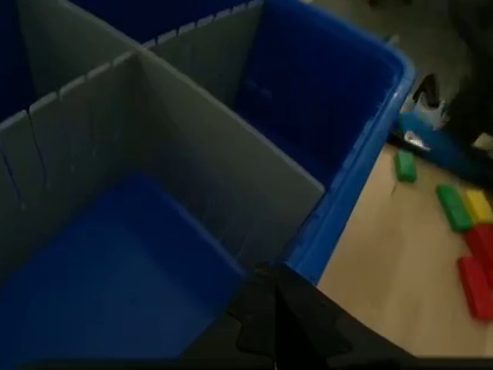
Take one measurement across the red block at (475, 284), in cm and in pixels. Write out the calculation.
True size ≈ 9.0 cm
Edge pixels: (468, 257), (486, 320)
Size in the image = √((486 − 468)² + (320 − 257)²) = 66 px
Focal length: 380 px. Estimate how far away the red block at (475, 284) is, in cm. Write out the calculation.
Depth = focal length × true size ÷ size in the image = 380 × 9.0 ÷ 66 = 51.8 cm
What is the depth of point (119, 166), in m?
0.477
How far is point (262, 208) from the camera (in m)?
0.392
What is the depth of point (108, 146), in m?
0.431
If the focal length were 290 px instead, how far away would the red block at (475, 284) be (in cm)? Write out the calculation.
Depth = focal length × true size ÷ size in the image = 290 × 9.0 ÷ 66 = 39.5 cm
